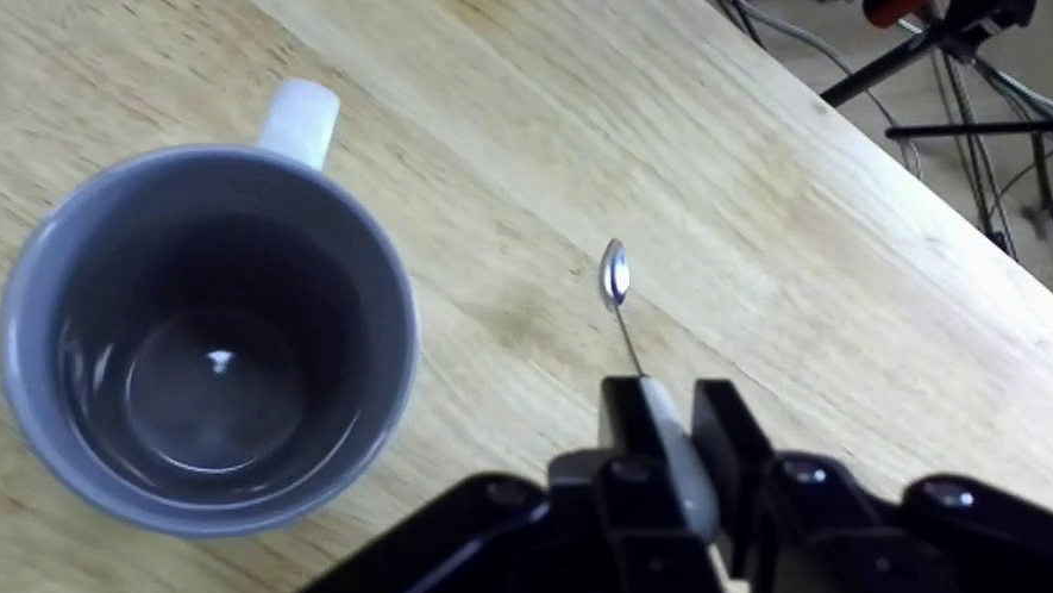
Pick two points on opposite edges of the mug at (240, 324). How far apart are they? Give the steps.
Physical size ≈ 8.3 cm
Edge pixels: (22, 431), (393, 250)
Size in pixels = sqrt((393 - 22)^2 + (431 - 250)^2) = 413 px
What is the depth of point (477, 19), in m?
0.36
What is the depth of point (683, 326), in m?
0.37
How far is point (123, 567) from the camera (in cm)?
28.7
